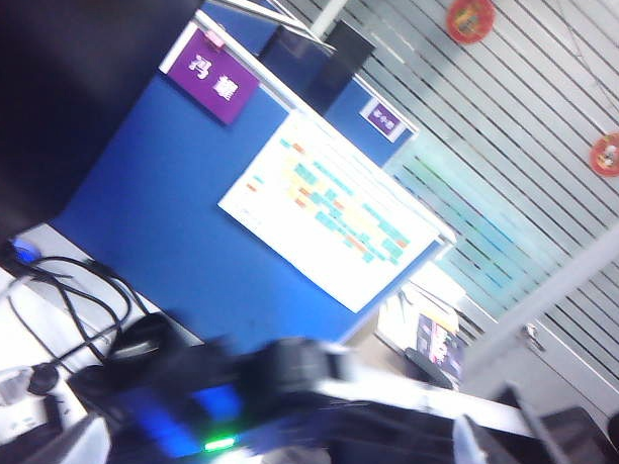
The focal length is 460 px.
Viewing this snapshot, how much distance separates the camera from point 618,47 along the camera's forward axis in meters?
1.67

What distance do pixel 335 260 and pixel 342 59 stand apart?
1041 millimetres

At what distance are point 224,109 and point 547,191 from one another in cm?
160.2

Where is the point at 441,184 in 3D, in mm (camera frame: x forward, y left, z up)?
(1936, -560, 202)

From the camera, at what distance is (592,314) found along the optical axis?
200.7 cm

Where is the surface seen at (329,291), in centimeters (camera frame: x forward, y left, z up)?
(77.8, -3.4, -10.2)

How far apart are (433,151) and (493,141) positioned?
0.770 ft

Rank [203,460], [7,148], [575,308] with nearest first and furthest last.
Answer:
[203,460] < [7,148] < [575,308]

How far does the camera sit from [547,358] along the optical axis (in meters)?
2.11

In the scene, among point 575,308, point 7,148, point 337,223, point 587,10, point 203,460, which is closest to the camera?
point 203,460

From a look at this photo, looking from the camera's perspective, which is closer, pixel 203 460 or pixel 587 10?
pixel 203 460

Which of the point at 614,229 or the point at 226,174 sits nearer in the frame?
the point at 226,174

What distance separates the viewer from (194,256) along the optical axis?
2.628 feet

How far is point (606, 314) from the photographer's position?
199.6 cm

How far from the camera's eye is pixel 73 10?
1.003 ft

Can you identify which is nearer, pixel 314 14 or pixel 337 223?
pixel 337 223

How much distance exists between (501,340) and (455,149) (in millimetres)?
928

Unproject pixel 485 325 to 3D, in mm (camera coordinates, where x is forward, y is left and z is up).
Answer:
(2110, -818, -431)

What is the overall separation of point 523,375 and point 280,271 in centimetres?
184.9

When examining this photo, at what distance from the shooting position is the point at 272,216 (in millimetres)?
747

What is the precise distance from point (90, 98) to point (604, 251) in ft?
6.78

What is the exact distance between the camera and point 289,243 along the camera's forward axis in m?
0.76

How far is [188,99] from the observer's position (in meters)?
0.71
